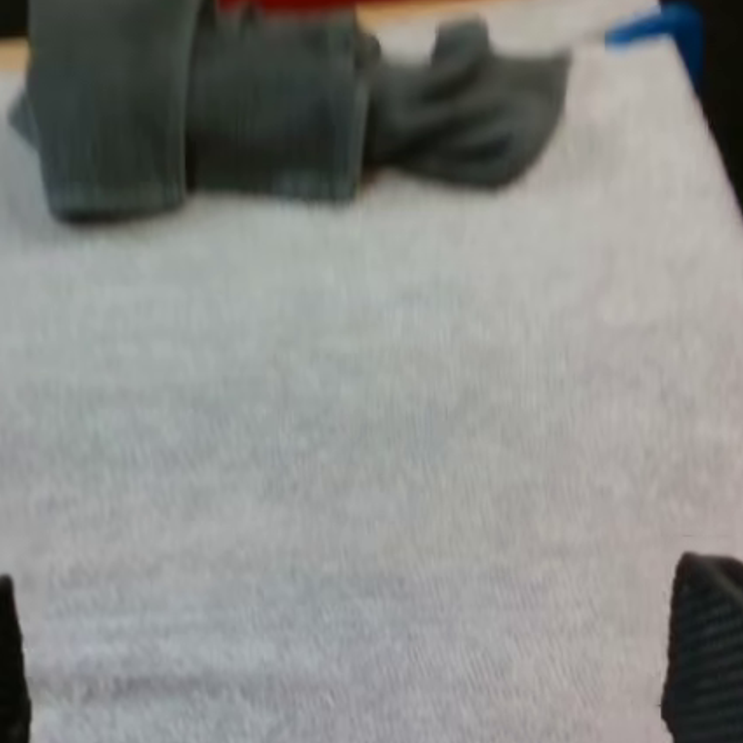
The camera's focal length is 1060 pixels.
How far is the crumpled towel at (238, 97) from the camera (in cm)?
54.8
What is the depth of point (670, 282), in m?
0.46
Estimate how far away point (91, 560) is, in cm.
39.8
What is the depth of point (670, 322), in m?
0.44
